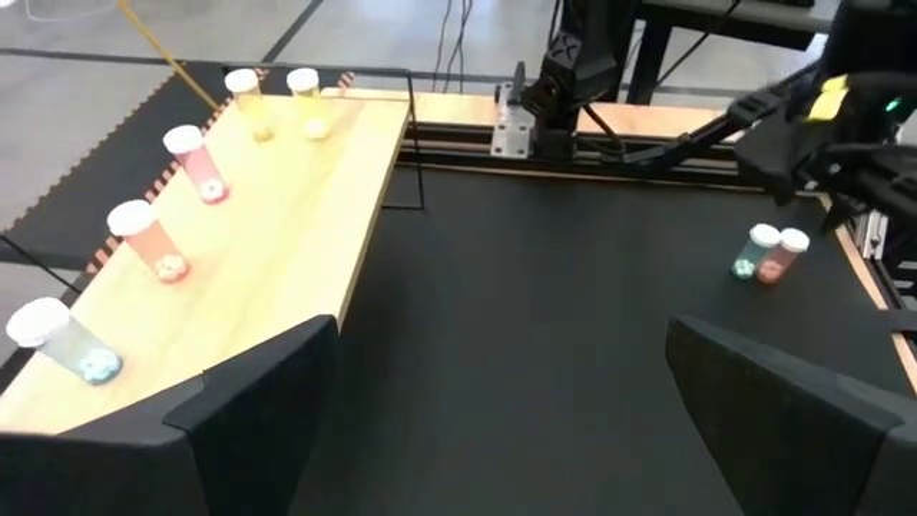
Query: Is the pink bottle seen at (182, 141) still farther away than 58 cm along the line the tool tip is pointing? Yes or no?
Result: no
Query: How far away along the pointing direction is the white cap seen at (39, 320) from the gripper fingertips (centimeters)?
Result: 12.7 cm
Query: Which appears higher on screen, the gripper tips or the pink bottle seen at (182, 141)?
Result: the pink bottle seen at (182, 141)
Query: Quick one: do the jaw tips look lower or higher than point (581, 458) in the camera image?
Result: higher
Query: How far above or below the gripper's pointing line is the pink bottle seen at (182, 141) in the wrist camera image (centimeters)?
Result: 2.2 cm up
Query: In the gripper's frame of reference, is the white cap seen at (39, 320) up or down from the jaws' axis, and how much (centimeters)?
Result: 6.0 cm down
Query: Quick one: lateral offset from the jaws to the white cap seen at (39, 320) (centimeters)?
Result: 24.1 cm left
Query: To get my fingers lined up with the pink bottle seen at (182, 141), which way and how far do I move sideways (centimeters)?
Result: 22.5 cm left
